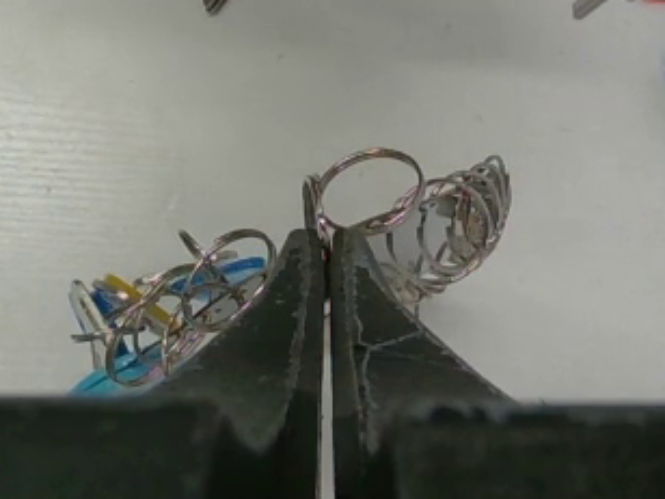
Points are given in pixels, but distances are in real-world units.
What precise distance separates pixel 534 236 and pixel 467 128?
0.054 metres

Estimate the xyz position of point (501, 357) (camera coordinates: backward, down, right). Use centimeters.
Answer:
(-34.3, 4.2, 6.8)

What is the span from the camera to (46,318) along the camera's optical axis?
290 mm

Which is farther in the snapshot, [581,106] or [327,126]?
[581,106]

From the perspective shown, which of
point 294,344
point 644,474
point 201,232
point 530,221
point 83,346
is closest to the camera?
point 644,474

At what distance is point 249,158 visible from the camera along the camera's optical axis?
323mm

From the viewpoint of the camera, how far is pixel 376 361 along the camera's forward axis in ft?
0.291

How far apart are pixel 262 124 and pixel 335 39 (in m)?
0.051

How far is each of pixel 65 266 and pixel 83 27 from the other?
9.1cm

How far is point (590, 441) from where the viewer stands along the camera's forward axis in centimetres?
3.4

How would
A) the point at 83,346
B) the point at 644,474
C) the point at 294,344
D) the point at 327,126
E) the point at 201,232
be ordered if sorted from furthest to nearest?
the point at 327,126 > the point at 201,232 > the point at 83,346 > the point at 294,344 > the point at 644,474

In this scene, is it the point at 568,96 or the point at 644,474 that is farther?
the point at 568,96

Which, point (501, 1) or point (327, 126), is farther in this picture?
point (501, 1)

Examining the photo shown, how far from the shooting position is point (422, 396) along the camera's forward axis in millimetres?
79

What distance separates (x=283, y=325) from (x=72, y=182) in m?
0.221

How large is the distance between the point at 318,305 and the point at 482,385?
0.031 meters

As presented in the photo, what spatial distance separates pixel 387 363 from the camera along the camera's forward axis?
89mm

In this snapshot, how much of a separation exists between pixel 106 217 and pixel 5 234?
3.4 centimetres

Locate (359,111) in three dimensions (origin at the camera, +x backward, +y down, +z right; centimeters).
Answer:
(-34.2, -5.7, 1.1)

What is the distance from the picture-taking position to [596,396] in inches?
13.92

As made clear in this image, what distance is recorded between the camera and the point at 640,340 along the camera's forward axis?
1.200 ft

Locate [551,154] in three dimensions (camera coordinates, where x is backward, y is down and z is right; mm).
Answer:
(-369, -42, 97)

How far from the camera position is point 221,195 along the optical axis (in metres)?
0.317
